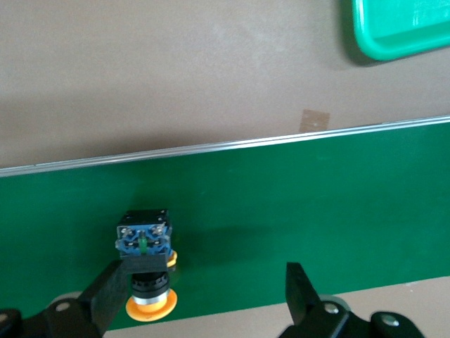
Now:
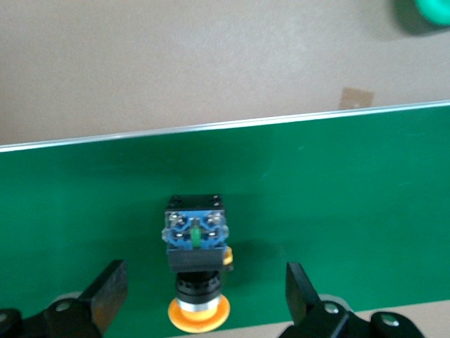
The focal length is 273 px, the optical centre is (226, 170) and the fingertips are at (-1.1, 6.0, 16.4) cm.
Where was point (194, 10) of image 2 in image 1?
[174, 48]
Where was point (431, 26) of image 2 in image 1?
[372, 60]
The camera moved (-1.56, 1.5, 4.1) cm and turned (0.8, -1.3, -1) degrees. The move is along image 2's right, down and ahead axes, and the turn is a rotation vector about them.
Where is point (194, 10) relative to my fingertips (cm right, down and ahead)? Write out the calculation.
Match in image 1: (174, 48)
Lens distortion: small
Corrected for the turn = (174, 48) rotated by (-0.8, 1.3, 1) degrees = (183, 52)
Disparity in y = 52 - 10 = 42 px
Pixels from centre = 52 - 170 = -118 px
Depth = (focal length * move down - pixels from centre * move ahead) / disparity = (273 * 1.5 - (-118) * 4.1) / 42 = (409.5 - (-483.8)) / 42 = 893.3 / 42 = 21.3 cm
Right of the camera = (x - centre x) * depth / focal length = (194 - 226) * 21.3 / 273 = -2.5 cm
Down from the camera = (y - centre y) * depth / focal length = (10 - 170) * 21.3 / 273 = -12.5 cm
From the fingertips = (right, down, depth) - fingertips = (-2.5, -12.5, 21.3) - (-1.1, 6.0, 16.4) = (-1.4, -18.5, 4.9) cm
Is that point where the fingertips would close? no
